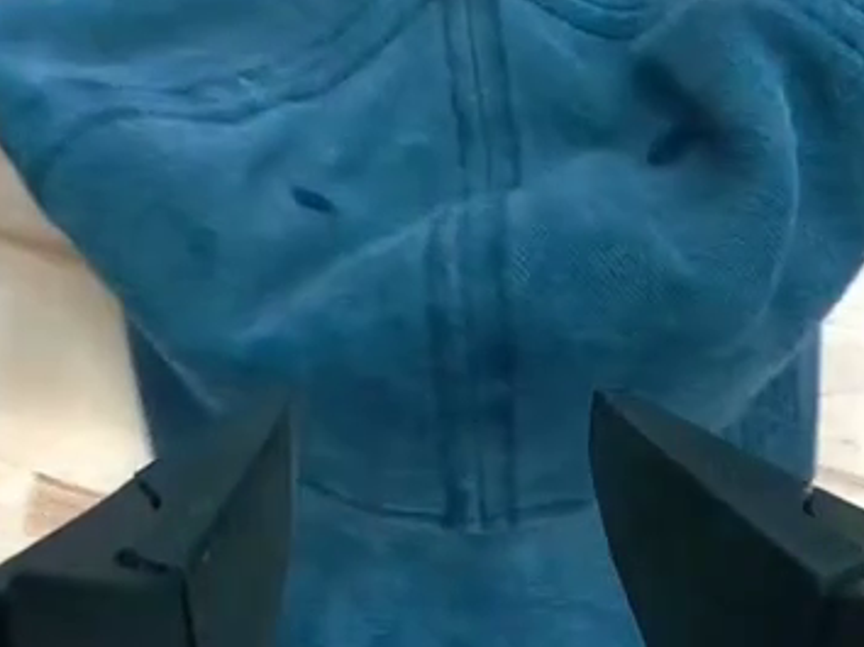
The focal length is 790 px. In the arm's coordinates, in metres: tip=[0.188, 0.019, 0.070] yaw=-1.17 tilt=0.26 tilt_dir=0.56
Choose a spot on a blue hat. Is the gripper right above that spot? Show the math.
Blue hat: at (521, 252)
Where the gripper would land: (447, 380)
Offset right in the image ≈ 0.013 m
Offset up in the image ≈ 0.022 m
Image right, in the arm's axes = (cos(yaw), sin(yaw)) = (cos(-1.17), sin(-1.17)) = (0.390, -0.921)
Image up, in the arm's axes = (-sin(yaw), cos(yaw)) = (0.921, 0.390)
Move = offset right · image right + offset up · image up = 0.013 · (0.390, -0.921) + 0.022 · (0.921, 0.390) = (0.025, -0.003) m
Target = tip + move = (0.188, 0.019) + (0.025, -0.003) = (0.213, 0.016) m
Length of the move = √(0.025² + (-0.003)²) = 0.025 m
Lined up (within 0.02 m)? 0.025 ≥ 0.02, so no
